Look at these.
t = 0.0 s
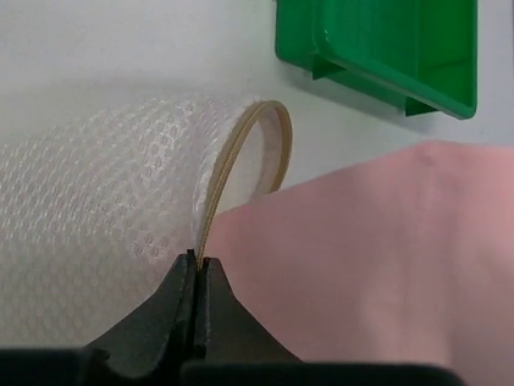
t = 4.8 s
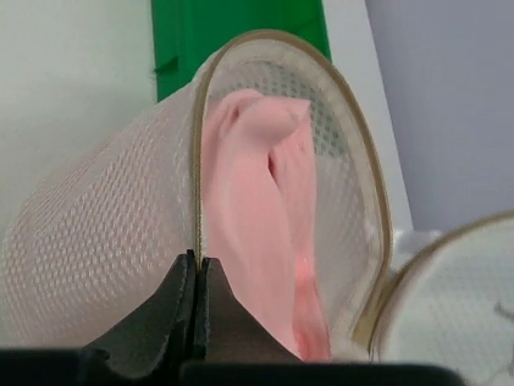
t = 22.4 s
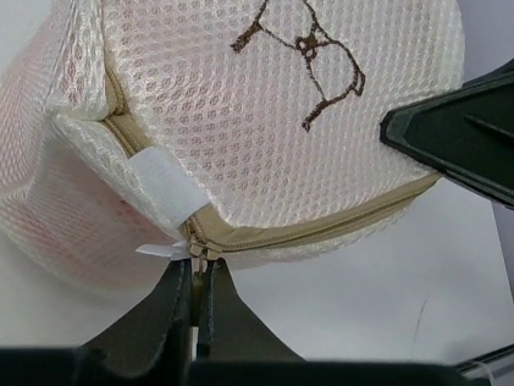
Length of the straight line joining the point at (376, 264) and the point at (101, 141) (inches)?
16.7
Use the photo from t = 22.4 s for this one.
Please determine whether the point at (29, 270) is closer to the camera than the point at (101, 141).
no
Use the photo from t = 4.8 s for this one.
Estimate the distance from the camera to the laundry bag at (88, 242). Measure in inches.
7.0
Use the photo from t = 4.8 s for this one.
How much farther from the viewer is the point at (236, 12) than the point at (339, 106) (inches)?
14.3
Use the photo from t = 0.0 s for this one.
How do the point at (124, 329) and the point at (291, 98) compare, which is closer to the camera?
point at (124, 329)
